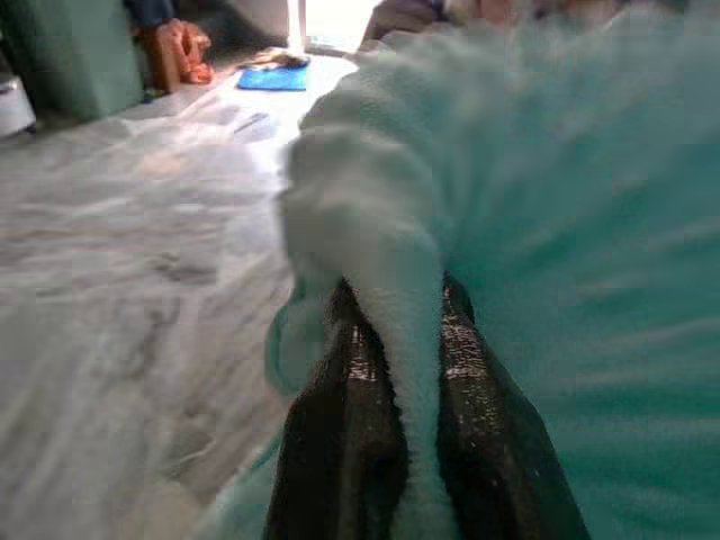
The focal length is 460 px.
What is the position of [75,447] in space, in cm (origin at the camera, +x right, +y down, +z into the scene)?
(-57.1, 35.3, 89.5)

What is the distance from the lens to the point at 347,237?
0.081 metres

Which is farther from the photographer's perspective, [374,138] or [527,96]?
[527,96]

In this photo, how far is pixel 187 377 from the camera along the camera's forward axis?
1020mm

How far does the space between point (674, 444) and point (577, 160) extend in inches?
2.87

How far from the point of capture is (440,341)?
67 millimetres

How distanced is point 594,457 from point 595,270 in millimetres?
45

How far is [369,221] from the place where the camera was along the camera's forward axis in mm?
81

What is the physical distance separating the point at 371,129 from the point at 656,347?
0.081 m

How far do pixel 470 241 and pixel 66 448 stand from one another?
3.461 feet

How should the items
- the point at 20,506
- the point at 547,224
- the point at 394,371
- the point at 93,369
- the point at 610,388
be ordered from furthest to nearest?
1. the point at 93,369
2. the point at 20,506
3. the point at 547,224
4. the point at 610,388
5. the point at 394,371

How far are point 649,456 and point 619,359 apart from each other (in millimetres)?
20

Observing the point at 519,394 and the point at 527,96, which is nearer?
the point at 519,394

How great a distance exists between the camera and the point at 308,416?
6.2cm

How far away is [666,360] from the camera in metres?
0.094

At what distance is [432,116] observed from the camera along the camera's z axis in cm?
11.9

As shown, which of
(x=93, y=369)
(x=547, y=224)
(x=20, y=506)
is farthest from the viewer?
(x=93, y=369)

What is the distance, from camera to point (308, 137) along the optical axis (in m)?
0.118

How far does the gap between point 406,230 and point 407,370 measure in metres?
0.025

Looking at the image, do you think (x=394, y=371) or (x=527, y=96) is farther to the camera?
(x=527, y=96)

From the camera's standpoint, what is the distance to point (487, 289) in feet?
0.369

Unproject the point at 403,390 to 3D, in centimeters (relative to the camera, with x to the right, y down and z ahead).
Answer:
(0.5, 1.7, 6.2)

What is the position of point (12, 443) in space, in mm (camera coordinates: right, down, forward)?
(-695, 346, 896)
